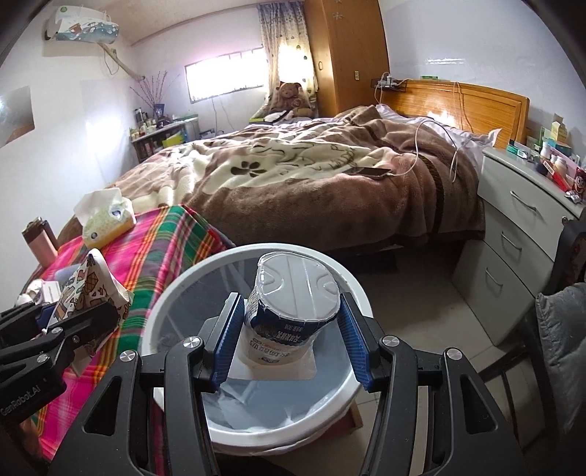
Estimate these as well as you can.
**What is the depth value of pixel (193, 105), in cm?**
216.1 cm.

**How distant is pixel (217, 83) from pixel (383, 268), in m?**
2.595 m.

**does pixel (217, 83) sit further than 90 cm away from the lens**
Yes.

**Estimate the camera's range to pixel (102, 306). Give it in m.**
0.100 m.

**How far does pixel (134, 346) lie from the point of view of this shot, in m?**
0.187 m.

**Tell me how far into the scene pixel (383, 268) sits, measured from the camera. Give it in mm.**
897 mm.

